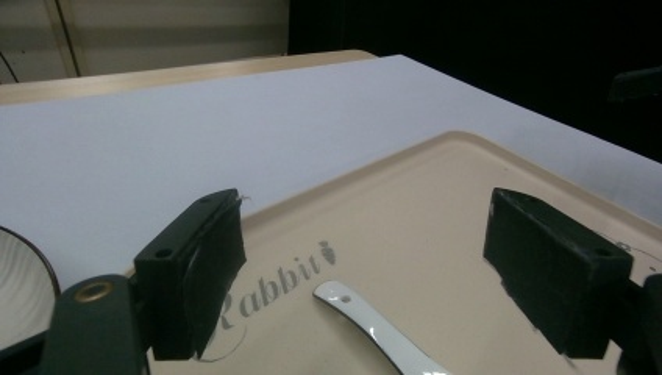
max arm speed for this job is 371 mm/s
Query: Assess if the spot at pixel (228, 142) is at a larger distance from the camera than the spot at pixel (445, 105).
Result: No
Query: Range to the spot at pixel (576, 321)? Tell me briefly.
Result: Its depth is about 6.7 centimeters.
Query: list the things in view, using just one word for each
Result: gripper, tray, spoon, dish, table
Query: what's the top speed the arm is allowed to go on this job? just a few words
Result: 371 mm/s
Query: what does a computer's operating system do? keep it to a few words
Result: manages hardware and runs programs
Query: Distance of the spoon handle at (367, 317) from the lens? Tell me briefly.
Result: Estimated at 17.6 centimeters.
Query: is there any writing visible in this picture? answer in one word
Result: yes
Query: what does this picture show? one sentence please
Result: two dark gripper fingers reach over a beige tray with a white spoon on it, set on a pale tabletop with part of a round ribbed dish at the left.
